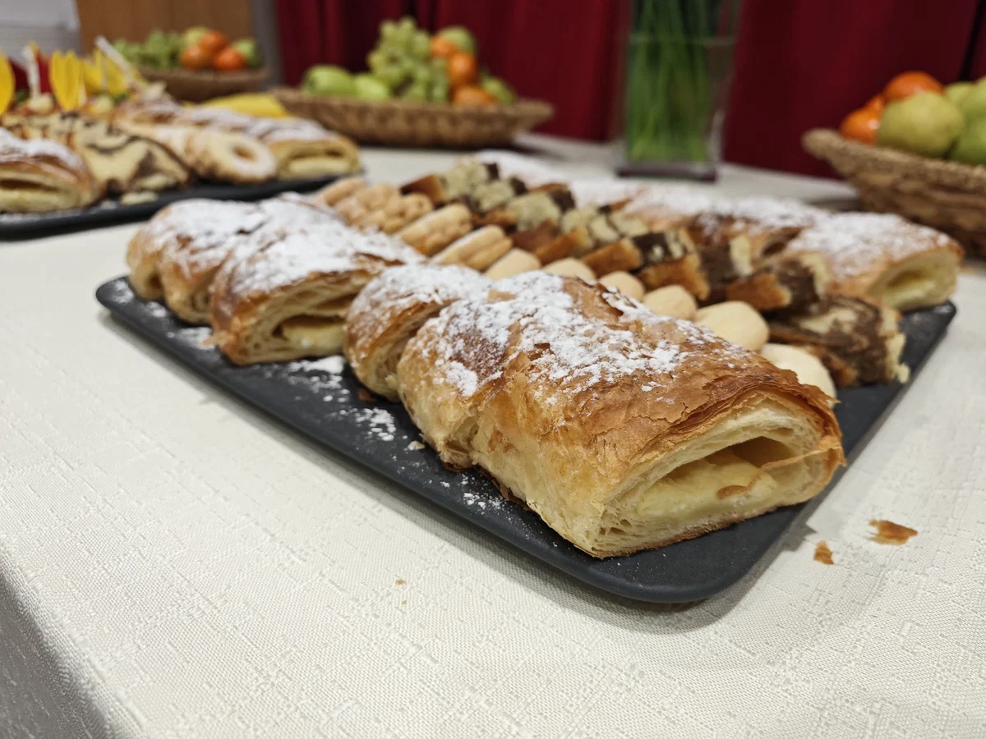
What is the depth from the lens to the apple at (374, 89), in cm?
123.0
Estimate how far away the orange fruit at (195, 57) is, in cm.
149.0
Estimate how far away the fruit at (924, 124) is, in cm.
81.0
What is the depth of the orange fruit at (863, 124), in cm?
79.0
